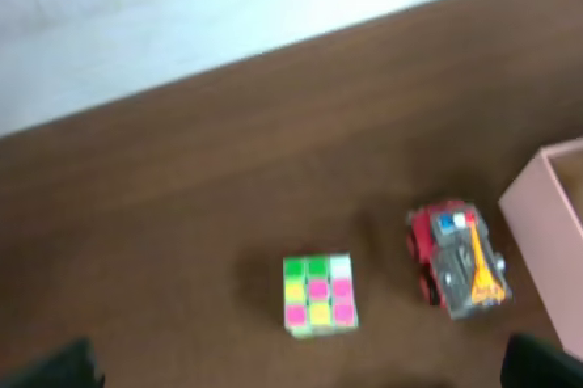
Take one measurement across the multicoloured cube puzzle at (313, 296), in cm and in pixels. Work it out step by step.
Real span: about 5.5 cm
Edge pixels: (284, 298), (352, 294)
Span in the image = sqrt((352 - 284)^2 + (298 - 294)^2) = 68 px
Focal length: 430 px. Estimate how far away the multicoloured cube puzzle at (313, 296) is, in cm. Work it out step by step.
Depth = focal length * real span / span in the image = 430 * 5.5 / 68 = 34.8 cm
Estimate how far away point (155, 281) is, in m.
0.423
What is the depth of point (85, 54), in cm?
45.0
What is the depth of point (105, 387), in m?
0.388
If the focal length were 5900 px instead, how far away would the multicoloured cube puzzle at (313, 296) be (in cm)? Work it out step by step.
Depth = focal length * real span / span in the image = 5900 * 5.5 / 68 = 477.2 cm
